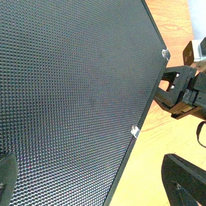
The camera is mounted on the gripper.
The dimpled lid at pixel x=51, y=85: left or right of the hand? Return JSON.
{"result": "left"}
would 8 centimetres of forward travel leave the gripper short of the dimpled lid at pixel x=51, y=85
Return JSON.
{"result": false}
